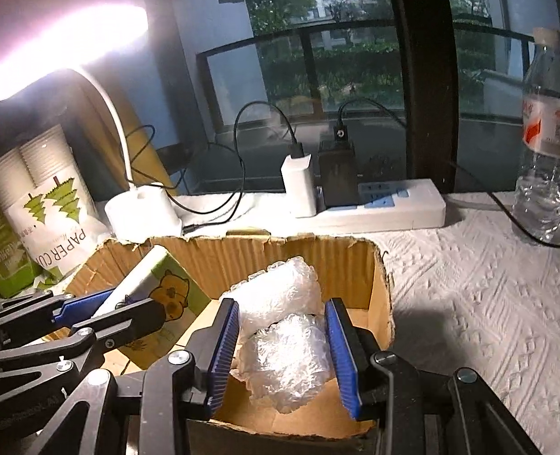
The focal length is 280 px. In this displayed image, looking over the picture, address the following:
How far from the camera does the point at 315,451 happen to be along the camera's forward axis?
12.6 cm

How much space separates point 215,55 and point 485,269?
0.48m

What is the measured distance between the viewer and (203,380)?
0.220 feet

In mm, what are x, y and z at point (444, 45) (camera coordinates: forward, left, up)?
(255, -210, 234)

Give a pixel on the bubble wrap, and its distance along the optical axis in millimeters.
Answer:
[282, 325], 110 millimeters

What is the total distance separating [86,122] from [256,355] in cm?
46.7

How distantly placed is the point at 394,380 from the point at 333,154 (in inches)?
9.34

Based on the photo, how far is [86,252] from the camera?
34.1cm

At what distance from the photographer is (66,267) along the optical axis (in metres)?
0.32

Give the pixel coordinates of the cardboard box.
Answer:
(381, 294)

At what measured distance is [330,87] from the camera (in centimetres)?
39.2

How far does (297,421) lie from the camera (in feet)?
0.48

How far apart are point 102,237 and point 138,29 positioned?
0.31 metres

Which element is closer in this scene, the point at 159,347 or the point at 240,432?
the point at 240,432

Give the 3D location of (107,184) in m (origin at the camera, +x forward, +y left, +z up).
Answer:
(0.462, 0.335, 0.084)

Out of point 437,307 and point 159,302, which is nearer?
point 159,302

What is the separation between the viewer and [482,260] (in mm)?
218

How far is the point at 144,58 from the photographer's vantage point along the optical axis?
387mm

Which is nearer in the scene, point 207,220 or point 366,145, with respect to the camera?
point 207,220
